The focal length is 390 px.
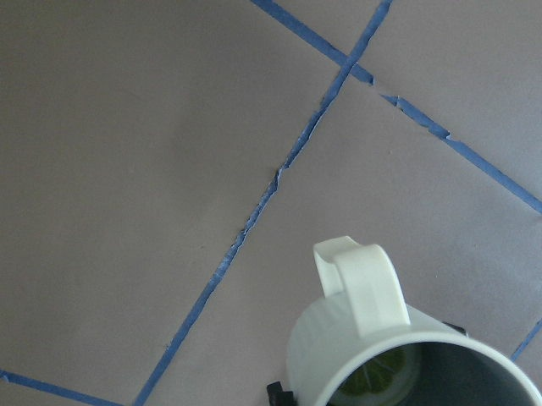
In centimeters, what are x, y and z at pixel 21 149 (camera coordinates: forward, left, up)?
(30.3, 19.3, 4.3)

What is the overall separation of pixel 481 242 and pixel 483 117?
134 mm

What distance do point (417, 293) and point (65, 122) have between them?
1.229 feet

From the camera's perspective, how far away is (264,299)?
1.274 ft

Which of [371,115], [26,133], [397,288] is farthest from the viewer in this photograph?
[371,115]

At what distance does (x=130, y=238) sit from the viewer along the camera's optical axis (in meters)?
0.342

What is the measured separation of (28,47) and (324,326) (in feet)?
0.931

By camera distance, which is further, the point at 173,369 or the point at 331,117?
the point at 173,369

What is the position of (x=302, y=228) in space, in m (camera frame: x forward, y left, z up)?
(0.374, -0.030, -0.022)

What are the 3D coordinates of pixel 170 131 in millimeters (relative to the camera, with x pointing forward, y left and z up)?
(322, 82, 60)

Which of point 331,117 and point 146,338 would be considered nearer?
point 331,117

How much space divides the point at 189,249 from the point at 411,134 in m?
0.231

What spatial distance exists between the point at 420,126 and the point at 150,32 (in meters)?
0.247

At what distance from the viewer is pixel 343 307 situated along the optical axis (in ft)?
0.549

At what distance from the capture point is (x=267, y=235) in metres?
0.368

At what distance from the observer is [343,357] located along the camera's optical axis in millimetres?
138

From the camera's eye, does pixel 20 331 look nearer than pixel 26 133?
No

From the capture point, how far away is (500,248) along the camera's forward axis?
0.432 m

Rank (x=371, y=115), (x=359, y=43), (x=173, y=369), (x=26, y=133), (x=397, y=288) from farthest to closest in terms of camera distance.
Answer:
(x=173, y=369), (x=371, y=115), (x=359, y=43), (x=26, y=133), (x=397, y=288)

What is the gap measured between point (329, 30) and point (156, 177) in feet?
0.616

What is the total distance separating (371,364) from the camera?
203 millimetres

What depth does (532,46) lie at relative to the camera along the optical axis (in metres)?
0.366

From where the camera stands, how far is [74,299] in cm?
34.8
